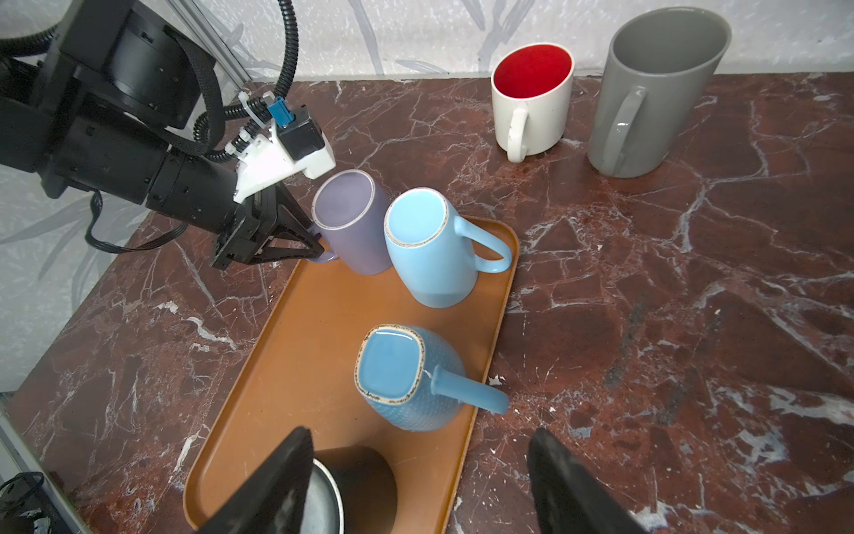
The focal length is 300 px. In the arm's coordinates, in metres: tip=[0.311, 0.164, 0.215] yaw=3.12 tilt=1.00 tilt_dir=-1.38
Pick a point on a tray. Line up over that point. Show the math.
Tray: at (295, 386)
Going straight down, the gripper lands at: (483, 442)
Gap right in the picture ≈ -0.203 m
Gap up in the picture ≈ 0.055 m
Picture right, in the arm's axes = (cos(yaw), sin(yaw)) = (cos(3.12), sin(3.12)) = (-1.000, 0.022)
Picture up, in the arm's axes = (-sin(yaw), cos(yaw)) = (-0.022, -1.000)
Move = gap right × picture right + gap up × picture up = -0.203 × (-1.000, 0.022) + 0.055 × (-0.022, -1.000) = (0.202, -0.059) m
Target = tip + move = (0.311, 0.164) + (0.202, -0.059) = (0.513, 0.105) m
Distance to move = √(0.202² + (-0.059)²) = 0.210 m
Lined up already (within 0.02 m)? 0.210 ≥ 0.02, so no
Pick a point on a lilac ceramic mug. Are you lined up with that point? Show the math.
Lilac ceramic mug: at (351, 203)
Going straight down, the gripper lands at: (483, 442)
Gap right in the picture ≈ -0.109 m
Gap up in the picture ≈ 0.217 m
Picture right, in the arm's axes = (cos(yaw), sin(yaw)) = (cos(3.12), sin(3.12)) = (-1.000, 0.022)
Picture up, in the arm's axes = (-sin(yaw), cos(yaw)) = (-0.022, -1.000)
Move = gap right × picture right + gap up × picture up = -0.109 × (-1.000, 0.022) + 0.217 × (-0.022, -1.000) = (0.104, -0.219) m
Target = tip + move = (0.311, 0.164) + (0.104, -0.219) = (0.415, -0.055) m
Distance to move = √(0.104² + (-0.219)²) = 0.242 m
Lined up (within 0.02 m)? 0.242 ≥ 0.02, so no
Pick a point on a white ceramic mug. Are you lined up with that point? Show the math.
White ceramic mug: at (532, 76)
Going straight down, the gripper lands at: (483, 442)
Gap right in the picture ≈ 0.105 m
Gap up in the picture ≈ 0.359 m
Picture right, in the arm's axes = (cos(yaw), sin(yaw)) = (cos(3.12), sin(3.12)) = (-1.000, 0.022)
Picture up, in the arm's axes = (-sin(yaw), cos(yaw)) = (-0.022, -1.000)
Move = gap right × picture right + gap up × picture up = 0.105 × (-1.000, 0.022) + 0.359 × (-0.022, -1.000) = (-0.113, -0.357) m
Target = tip + move = (0.311, 0.164) + (-0.113, -0.357) = (0.198, -0.193) m
Distance to move = √((-0.113)² + (-0.357)²) = 0.374 m
Lined up (within 0.02 m)? 0.374 ≥ 0.02, so no
